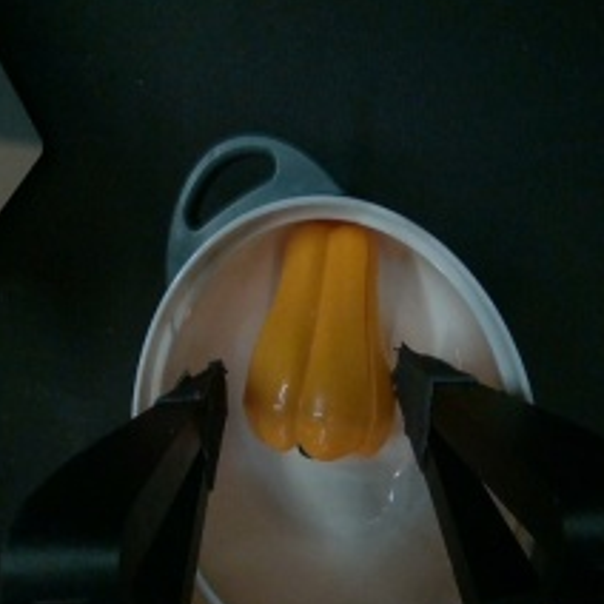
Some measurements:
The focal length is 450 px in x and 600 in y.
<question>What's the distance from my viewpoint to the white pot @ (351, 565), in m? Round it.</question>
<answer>0.16 meters</answer>
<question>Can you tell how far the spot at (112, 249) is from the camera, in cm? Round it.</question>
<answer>19 centimeters</answer>
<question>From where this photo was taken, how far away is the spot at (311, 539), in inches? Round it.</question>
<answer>7 inches</answer>
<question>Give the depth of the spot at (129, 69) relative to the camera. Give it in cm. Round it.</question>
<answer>18 centimeters</answer>
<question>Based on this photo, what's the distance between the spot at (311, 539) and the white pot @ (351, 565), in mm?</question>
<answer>16 millimeters</answer>
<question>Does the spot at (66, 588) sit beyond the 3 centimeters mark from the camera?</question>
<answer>yes</answer>
